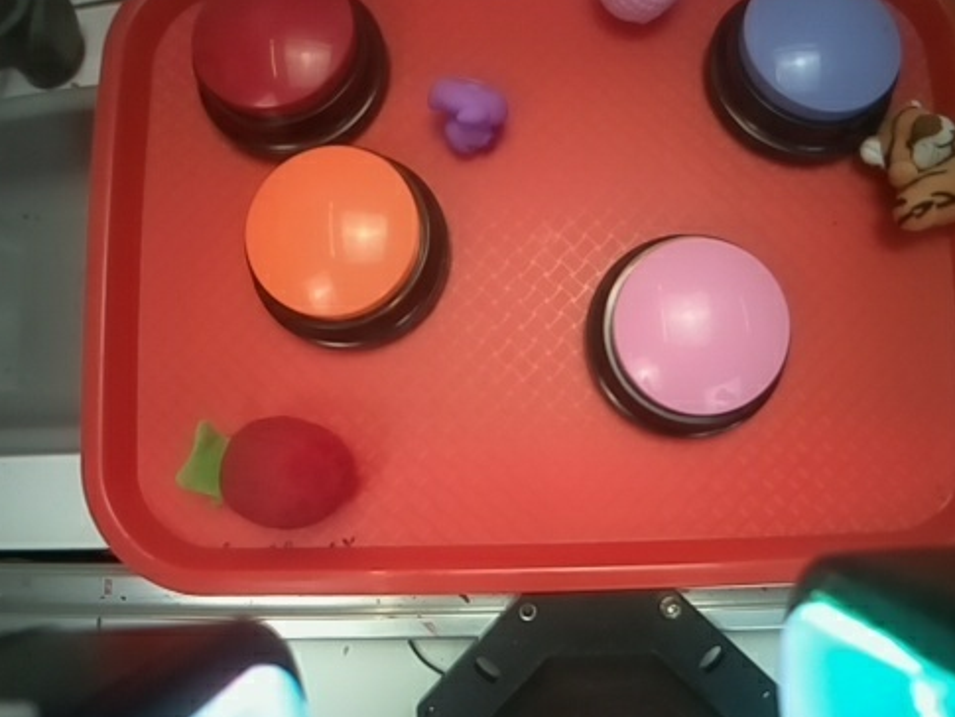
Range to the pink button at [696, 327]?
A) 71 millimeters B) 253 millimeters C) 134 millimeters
B
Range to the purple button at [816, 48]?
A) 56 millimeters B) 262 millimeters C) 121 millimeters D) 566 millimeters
B
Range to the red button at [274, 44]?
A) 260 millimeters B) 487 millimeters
A
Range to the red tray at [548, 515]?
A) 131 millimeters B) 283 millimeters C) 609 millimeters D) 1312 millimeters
B
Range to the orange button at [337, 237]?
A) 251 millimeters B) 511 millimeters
A
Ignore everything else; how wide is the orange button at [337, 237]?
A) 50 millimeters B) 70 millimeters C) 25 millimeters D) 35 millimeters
B
